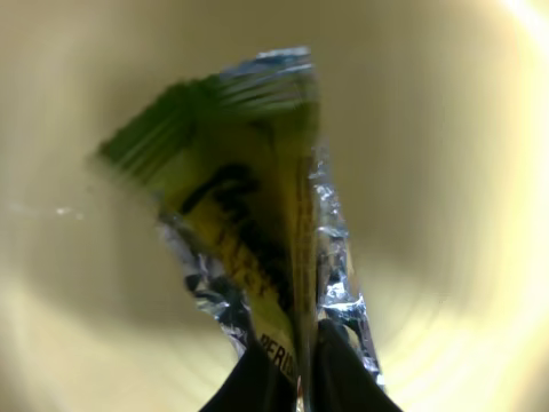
The distance from the surface at x=349, y=313 to the surface at x=240, y=351 is 3.1 centimetres.
In camera coordinates, the surface at x=236, y=113 has a depth of 8.8 centimetres.
The distance separating the surface at x=236, y=113 and the surface at x=486, y=348 is roughly 9.5 centimetres.
From the lens, the surface at x=349, y=313 is about 9.9 centimetres away.
Along the camera's viewing axis, the surface at x=240, y=351 is 10.0 centimetres out.
The distance between the camera and the surface at x=199, y=189 comes out to 9.2 centimetres.
